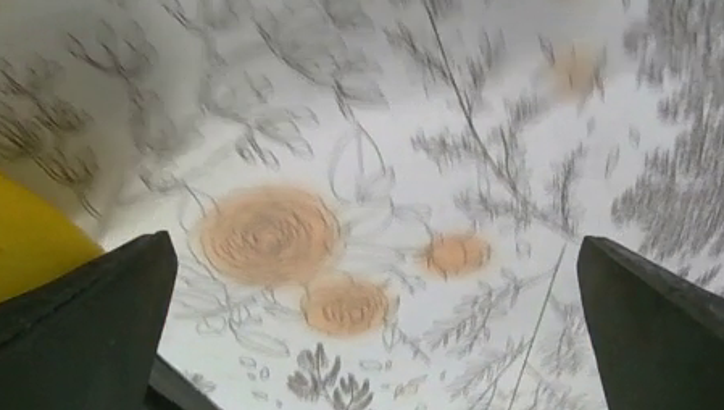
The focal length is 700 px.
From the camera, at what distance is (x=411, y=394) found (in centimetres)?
26.1

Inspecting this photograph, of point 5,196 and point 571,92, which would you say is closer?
point 5,196

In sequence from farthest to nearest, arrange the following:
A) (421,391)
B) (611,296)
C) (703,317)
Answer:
(421,391) → (611,296) → (703,317)

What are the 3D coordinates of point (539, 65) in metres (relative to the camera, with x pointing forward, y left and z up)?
(0.163, -0.043, 0.033)

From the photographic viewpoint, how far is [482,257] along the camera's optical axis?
21.1 cm

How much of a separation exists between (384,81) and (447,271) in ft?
0.247

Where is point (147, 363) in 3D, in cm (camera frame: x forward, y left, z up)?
(13.6, 4.1, -3.0)

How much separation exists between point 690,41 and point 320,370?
0.510 ft

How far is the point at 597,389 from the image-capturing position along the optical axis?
0.279m

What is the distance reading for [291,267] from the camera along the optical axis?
203 millimetres

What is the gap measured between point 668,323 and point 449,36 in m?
0.081

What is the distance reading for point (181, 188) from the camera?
176 millimetres

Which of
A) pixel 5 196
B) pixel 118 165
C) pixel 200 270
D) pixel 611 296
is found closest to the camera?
pixel 611 296

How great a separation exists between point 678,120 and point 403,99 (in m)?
0.076

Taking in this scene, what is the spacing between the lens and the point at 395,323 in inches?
8.99

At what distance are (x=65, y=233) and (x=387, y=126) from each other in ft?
0.252

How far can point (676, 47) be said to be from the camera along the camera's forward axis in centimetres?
16.4

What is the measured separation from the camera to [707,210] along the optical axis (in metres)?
0.209

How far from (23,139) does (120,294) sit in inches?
2.42

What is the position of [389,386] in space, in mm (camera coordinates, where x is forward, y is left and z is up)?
(255, -10, -65)

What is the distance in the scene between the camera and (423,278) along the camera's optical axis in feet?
0.702

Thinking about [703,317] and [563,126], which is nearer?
[703,317]
